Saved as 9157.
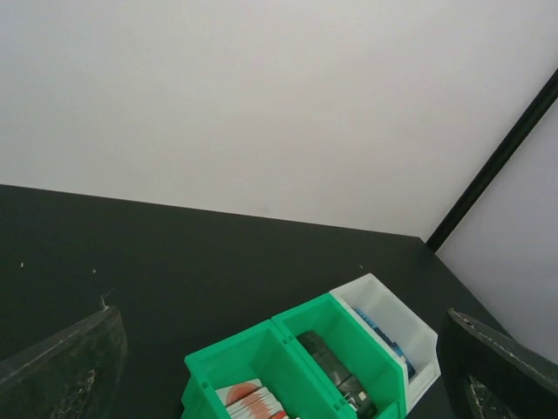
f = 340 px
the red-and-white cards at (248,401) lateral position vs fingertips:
Left 4 cm.
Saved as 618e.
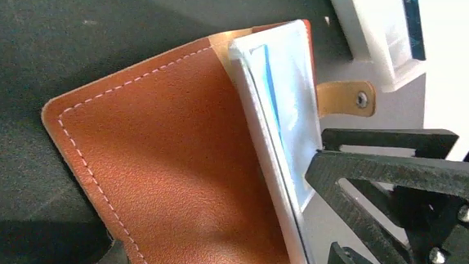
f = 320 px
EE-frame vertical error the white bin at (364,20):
Up 6 cm.
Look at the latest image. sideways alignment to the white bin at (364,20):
Right 8 cm.
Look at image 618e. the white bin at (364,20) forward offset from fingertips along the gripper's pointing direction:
14 cm.
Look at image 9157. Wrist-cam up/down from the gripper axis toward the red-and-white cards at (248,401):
Down.
